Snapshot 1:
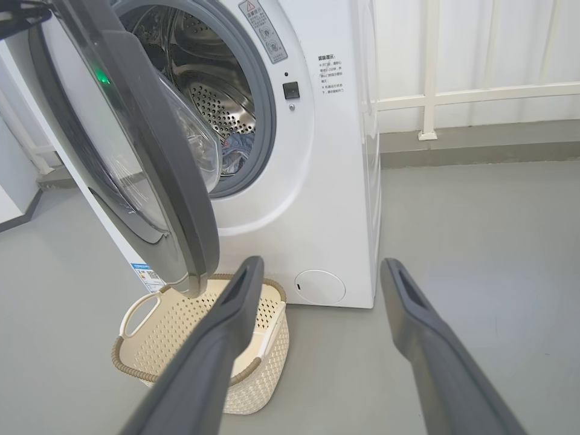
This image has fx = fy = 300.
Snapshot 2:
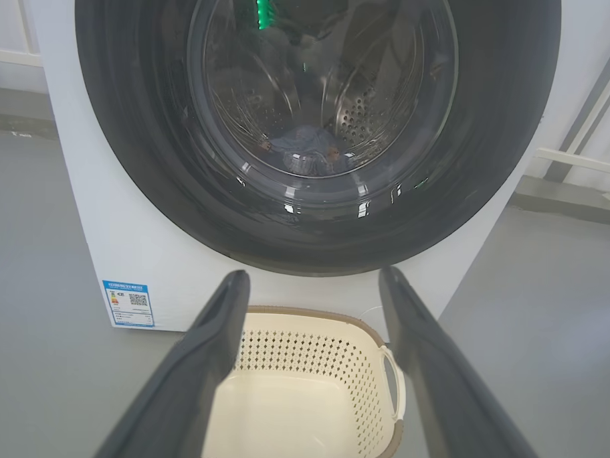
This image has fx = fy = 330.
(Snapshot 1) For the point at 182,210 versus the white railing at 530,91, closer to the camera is the point at 182,210.
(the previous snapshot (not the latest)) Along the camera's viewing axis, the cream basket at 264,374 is 45.3 cm out.
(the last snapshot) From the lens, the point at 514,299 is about 82.9 cm away.
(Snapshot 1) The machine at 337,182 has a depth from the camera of 45.9 cm.
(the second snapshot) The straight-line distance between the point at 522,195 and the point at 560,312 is 69.5 cm.
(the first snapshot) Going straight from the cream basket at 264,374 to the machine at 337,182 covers 31.5 cm.
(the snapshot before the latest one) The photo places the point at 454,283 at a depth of 63.1 cm.
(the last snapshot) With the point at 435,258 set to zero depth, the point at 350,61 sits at -13.4 cm.
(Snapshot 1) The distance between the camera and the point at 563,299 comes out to 53.4 cm.
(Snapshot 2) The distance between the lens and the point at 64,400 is 48.3 cm.
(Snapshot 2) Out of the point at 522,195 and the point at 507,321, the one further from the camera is the point at 522,195.
